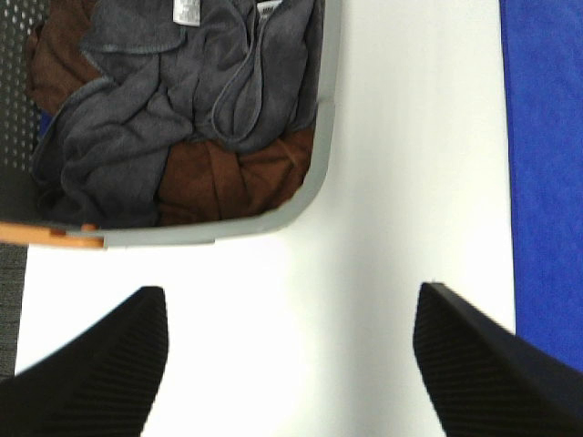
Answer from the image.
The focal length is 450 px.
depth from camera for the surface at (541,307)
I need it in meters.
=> 0.405
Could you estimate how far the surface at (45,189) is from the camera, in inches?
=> 15.3
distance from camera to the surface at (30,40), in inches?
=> 15.4
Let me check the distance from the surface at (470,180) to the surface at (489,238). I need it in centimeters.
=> 5.6
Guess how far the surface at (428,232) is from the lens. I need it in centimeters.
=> 42.1
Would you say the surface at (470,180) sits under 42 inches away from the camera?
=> Yes
